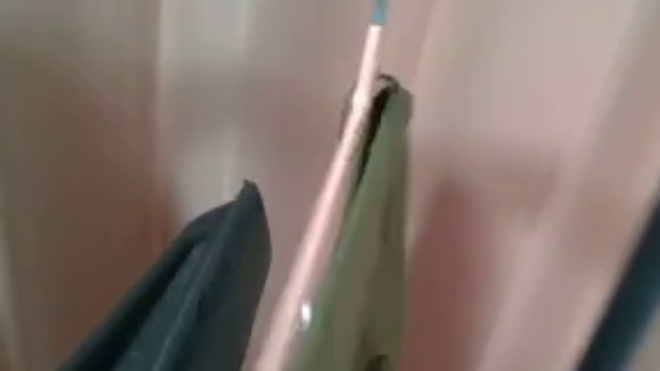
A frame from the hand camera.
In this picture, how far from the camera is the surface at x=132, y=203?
0.570 meters or so.
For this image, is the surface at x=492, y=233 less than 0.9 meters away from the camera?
Yes.
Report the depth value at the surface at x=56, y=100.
Close to 0.527 meters.
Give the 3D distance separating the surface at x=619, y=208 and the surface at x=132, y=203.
About 0.341 meters apart.
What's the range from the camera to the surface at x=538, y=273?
Around 0.524 meters.
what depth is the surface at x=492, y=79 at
I'd say 0.443 meters.
